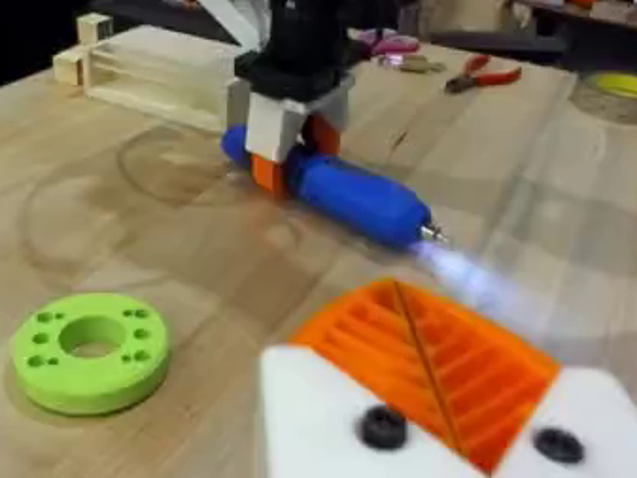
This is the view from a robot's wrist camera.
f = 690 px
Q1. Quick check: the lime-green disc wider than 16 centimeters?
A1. no

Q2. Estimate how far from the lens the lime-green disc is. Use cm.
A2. approximately 41 centimeters

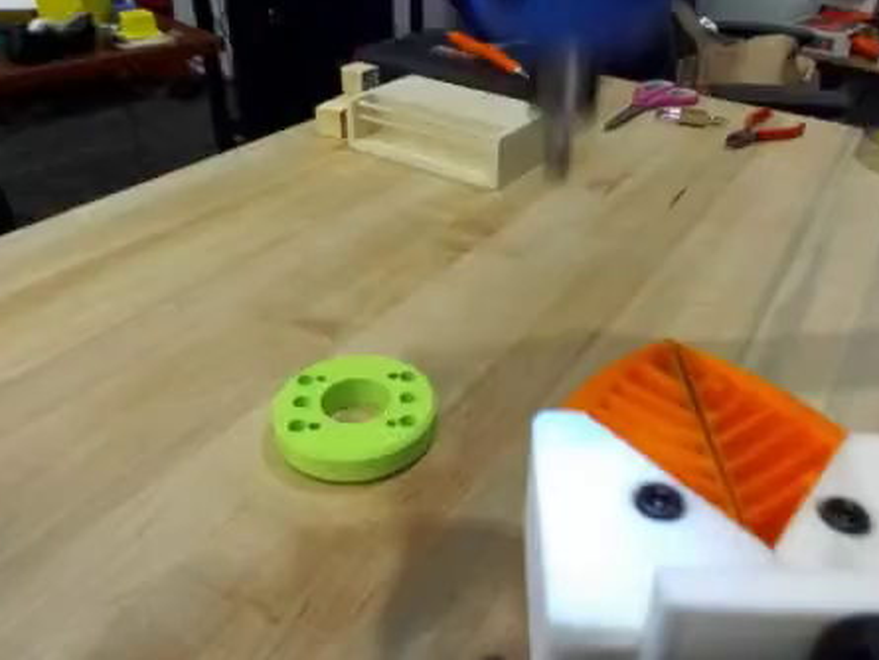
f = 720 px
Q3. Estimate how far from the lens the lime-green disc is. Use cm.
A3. approximately 41 centimeters

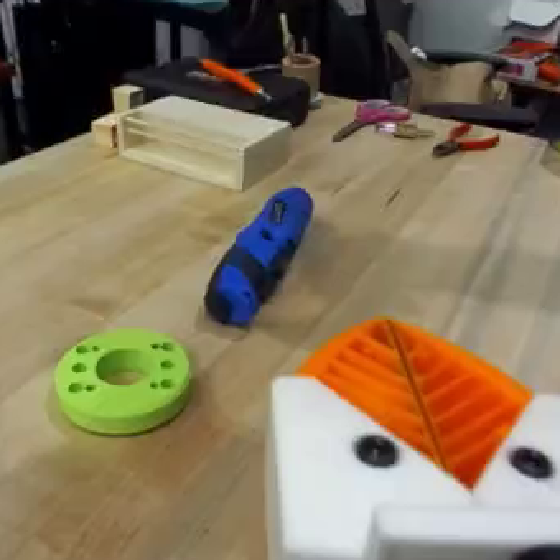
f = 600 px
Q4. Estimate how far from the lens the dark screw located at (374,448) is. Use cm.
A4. approximately 11 centimeters

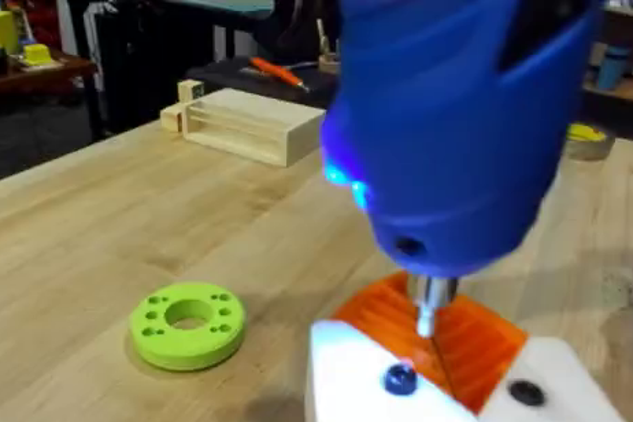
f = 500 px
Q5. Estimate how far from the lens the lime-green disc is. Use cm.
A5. approximately 36 centimeters

